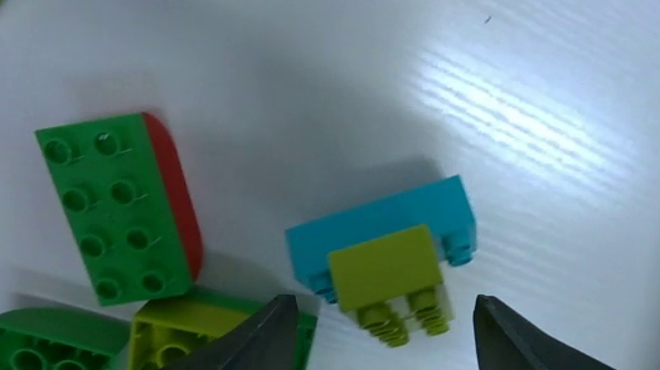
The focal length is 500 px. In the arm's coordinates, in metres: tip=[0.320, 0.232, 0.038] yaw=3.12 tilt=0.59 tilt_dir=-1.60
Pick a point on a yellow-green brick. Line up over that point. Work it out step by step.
Yellow-green brick: pixel (397, 266)
Going straight down, the gripper lands at: (383, 307)
Error right in the image ≈ 0.004 m
Error up in the image ≈ 0.014 m
Image right, in the arm's axes = (cos(yaw), sin(yaw)) = (cos(3.12), sin(3.12)) = (-1.000, 0.022)
Image up, in the arm's axes = (-sin(yaw), cos(yaw)) = (-0.022, -1.000)
Move = error right × image right + error up × image up = 0.004 × (-1.000, 0.022) + 0.014 × (-0.022, -1.000) = (-0.004, -0.014) m
New position = tip + move = (0.320, 0.232) + (-0.004, -0.014) = (0.316, 0.218) m
Length of the move = √((-0.004)² + (-0.014)²) = 0.015 m
Already lined up (within 0.02 m)? 0.015 < 0.02, so yes
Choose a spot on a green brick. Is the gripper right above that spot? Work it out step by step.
Green brick: pixel (102, 165)
Going straight down, the gripper lands at: (383, 307)
Error right in the image ≈ -0.091 m
Error up in the image ≈ 0.040 m
Image right, in the arm's axes = (cos(yaw), sin(yaw)) = (cos(3.12), sin(3.12)) = (-1.000, 0.022)
Image up, in the arm's axes = (-sin(yaw), cos(yaw)) = (-0.022, -1.000)
Move = error right × image right + error up × image up = -0.091 × (-1.000, 0.022) + 0.040 × (-0.022, -1.000) = (0.090, -0.042) m
New position = tip + move = (0.320, 0.232) + (0.090, -0.042) = (0.410, 0.190) m
Length of the move = √(0.090² + (-0.042)²) = 0.099 m
Lined up (within 0.02 m)? 0.099 ≥ 0.02, so no
